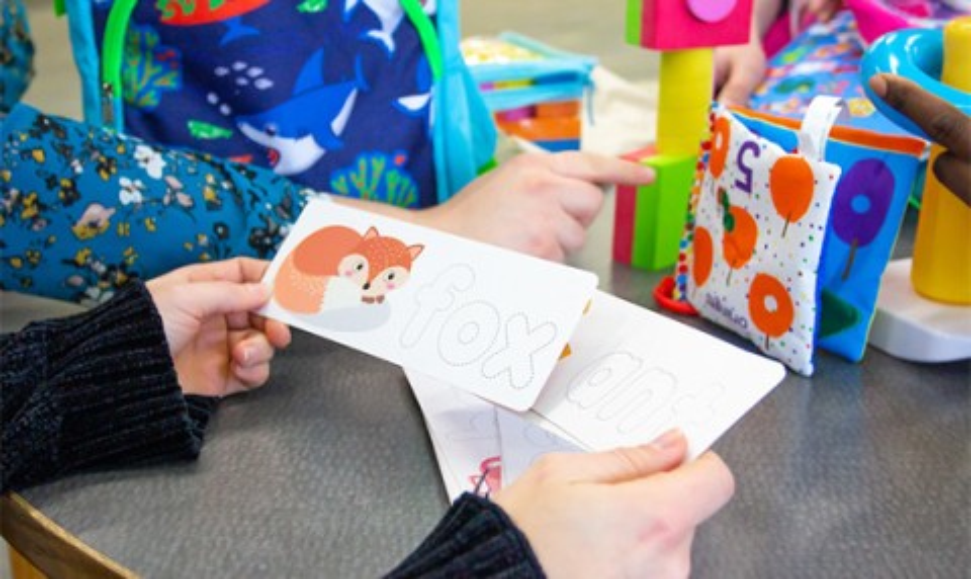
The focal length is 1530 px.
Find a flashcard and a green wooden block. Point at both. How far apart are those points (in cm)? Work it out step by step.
Flashcard: pixel (427, 300), depth ≈ 83.3 cm
Green wooden block: pixel (662, 211), depth ≈ 99.0 cm
Offset in the image plane ≈ 15.6 cm
Depth offset = 99.0 - 83.3 = 15.7 cm
Straight-line distance = √(offset in the image plane² + depth offset²) = √(15.6² + 15.7²) = 22.1 cm
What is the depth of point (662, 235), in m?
0.996
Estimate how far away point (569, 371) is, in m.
0.803
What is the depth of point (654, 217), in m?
0.994
